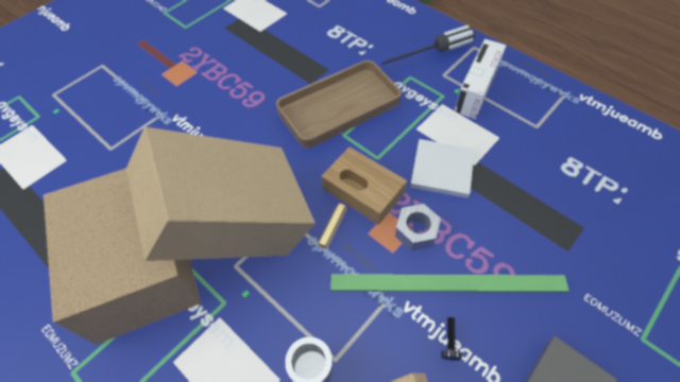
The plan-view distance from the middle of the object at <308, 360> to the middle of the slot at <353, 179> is 6 in.
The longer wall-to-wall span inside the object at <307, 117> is 4 in.
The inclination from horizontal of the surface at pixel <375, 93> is 0°.
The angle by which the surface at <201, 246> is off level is 90°.
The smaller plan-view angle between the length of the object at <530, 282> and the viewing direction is 88°.
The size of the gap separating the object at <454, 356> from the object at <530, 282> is 1 in.
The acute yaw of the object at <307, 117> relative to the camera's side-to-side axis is 32°.
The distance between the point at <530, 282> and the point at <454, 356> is 4 in.
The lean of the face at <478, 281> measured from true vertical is 90°.
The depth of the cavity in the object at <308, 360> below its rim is 1 in.
